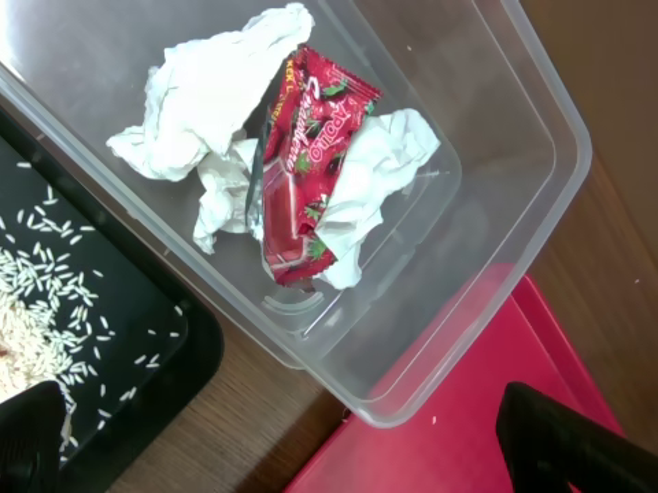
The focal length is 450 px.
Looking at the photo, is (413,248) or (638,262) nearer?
(413,248)

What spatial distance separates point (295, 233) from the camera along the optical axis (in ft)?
0.73

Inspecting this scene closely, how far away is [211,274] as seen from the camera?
0.556 feet

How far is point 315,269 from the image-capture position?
0.22 m

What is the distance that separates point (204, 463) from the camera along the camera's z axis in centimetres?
26.4

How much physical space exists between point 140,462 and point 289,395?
0.10m

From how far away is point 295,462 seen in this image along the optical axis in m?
0.29

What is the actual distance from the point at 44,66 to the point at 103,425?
0.629 feet

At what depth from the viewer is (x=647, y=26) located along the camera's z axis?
1.433 ft

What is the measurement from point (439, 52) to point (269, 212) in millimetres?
141

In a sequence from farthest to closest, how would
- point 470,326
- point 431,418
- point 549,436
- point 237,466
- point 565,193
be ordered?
point 431,418
point 237,466
point 565,193
point 470,326
point 549,436

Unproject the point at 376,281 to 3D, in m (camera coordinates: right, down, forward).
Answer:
(0.031, 0.024, 0.305)

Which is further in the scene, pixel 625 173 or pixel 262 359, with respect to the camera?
pixel 625 173

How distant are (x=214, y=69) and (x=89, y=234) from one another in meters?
0.11

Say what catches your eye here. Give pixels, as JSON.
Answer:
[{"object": "clear tub", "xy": [532, 151]}]

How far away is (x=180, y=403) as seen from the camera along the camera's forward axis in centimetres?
25.0

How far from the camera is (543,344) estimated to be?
15.62 inches

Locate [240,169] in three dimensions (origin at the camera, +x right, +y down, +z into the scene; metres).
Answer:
(-0.047, -0.040, 0.229)
